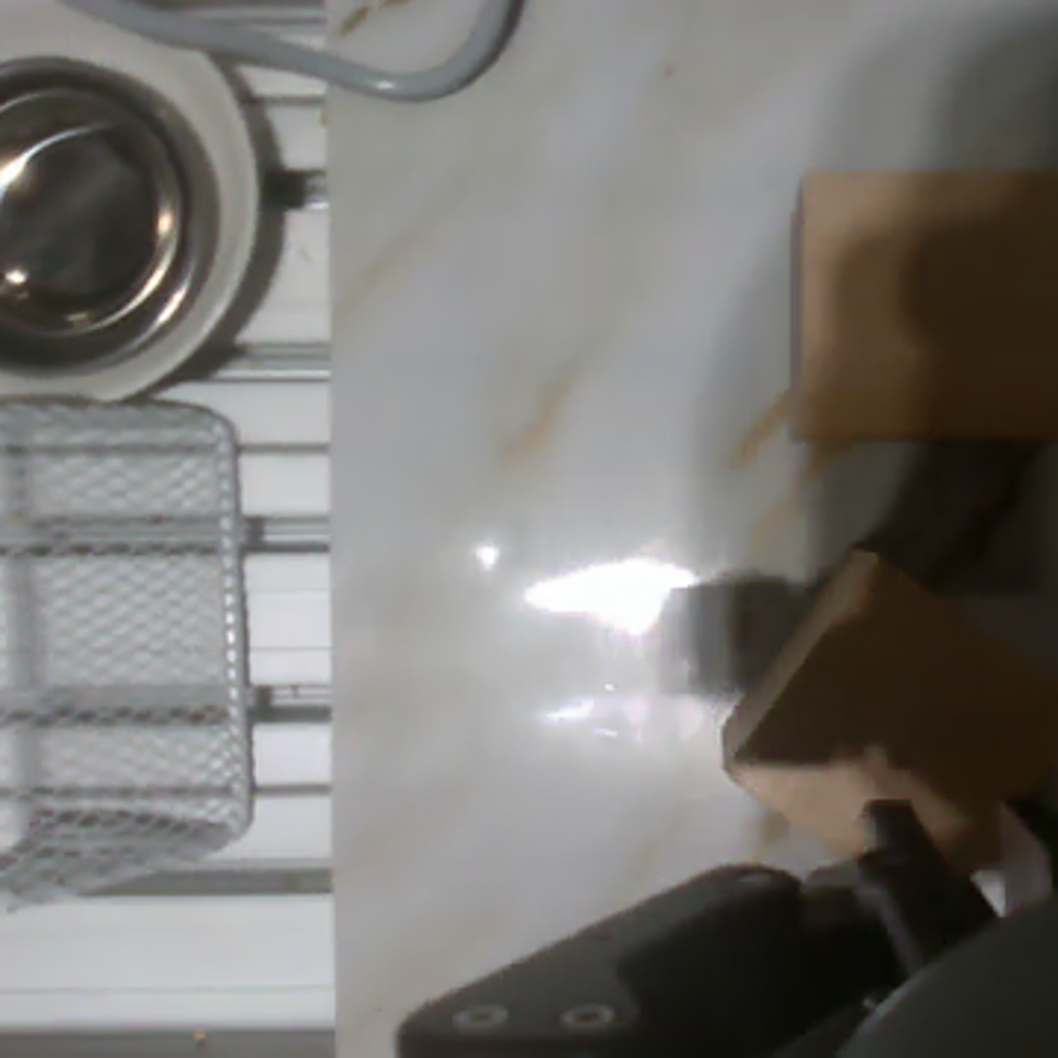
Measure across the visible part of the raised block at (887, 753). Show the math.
Actual span ≈ 5.9 cm
Edges: (828, 844), (974, 624)
Apparent span = sqrt((974 - 828)^2 + (844 - 624)^2) = 264 px
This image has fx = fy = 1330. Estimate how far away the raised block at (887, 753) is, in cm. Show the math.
Distance from the camera = focal length * actual span / apparent span = 1330 * 5.9 / 264 = 29.7 cm
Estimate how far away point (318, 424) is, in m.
0.354
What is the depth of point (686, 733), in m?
0.355
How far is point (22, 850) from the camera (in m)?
0.355
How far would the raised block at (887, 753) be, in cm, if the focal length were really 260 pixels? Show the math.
Distance from the camera = focal length * actual span / apparent span = 260 * 5.9 / 264 = 5.8 cm
